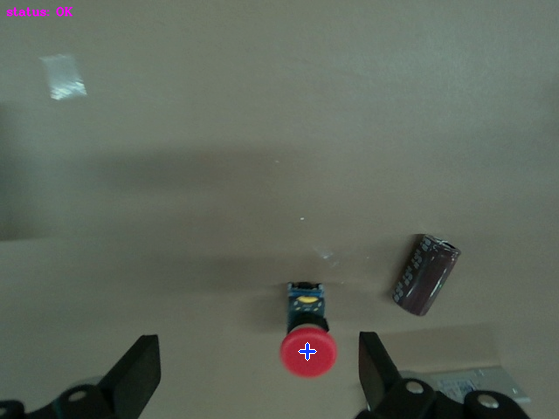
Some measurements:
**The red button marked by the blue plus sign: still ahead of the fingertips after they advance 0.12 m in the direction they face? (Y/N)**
N.

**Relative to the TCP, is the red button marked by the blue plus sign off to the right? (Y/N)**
Y.

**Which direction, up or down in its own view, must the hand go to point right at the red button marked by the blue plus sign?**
Down.

